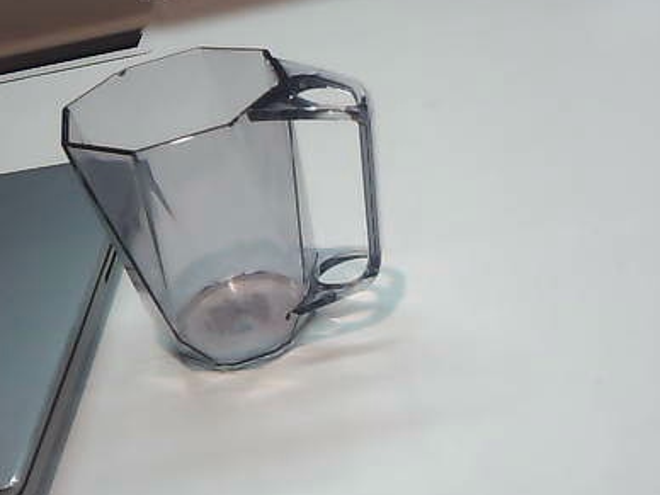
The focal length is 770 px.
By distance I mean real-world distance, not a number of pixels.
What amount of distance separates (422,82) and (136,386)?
0.894ft

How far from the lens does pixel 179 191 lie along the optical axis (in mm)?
247

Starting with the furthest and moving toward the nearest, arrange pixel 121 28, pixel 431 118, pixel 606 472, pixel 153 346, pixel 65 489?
pixel 121 28 > pixel 431 118 > pixel 153 346 > pixel 65 489 > pixel 606 472

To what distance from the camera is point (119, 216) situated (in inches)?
10.14

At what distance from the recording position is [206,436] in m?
0.274

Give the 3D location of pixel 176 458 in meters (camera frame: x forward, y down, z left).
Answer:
(0.267, 0.074, 0.054)

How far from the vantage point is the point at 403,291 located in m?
0.321

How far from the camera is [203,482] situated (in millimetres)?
257

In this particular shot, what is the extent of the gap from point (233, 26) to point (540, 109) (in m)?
0.299

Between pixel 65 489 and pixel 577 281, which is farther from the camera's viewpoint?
pixel 577 281

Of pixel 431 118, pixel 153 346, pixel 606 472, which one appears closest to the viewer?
pixel 606 472

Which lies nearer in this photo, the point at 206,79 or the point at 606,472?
the point at 606,472

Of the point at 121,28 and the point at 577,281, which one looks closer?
the point at 577,281

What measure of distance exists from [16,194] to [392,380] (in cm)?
24.4

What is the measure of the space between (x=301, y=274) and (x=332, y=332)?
3.1 centimetres

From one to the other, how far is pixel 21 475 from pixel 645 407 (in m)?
0.205

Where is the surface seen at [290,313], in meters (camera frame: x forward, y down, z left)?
(0.295, 0.025, 0.015)

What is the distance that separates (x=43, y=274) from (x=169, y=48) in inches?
12.71

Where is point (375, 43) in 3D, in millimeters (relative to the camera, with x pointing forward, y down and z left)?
(547, -141, -31)

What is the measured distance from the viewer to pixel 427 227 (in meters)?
0.356

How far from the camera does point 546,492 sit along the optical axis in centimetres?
23.2

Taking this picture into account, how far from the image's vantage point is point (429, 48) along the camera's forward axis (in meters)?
0.522

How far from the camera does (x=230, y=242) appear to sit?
0.267m
